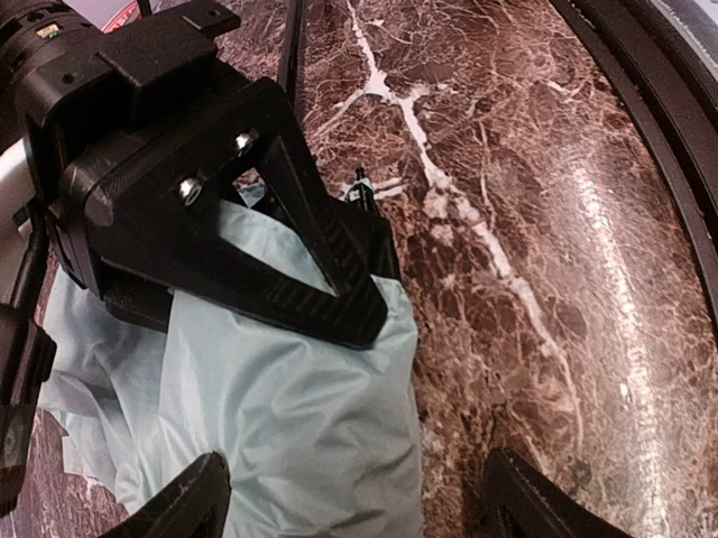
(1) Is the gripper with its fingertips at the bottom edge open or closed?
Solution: It's open.
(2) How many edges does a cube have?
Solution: A cube has 12 edges.
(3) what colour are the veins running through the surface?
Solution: They're a pale whitish pink.
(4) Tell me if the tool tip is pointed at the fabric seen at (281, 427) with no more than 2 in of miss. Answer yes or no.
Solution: yes
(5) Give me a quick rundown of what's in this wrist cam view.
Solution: A black robot gripper reaches in from the upper left and is over a bunched piece of pale blue-green, fabric-like material. It's all on a glossy brown marble-look surface with pale veins. Two dark fingertips show at the bottom edge of the view.
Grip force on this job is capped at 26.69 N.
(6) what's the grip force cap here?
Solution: 26.69 N
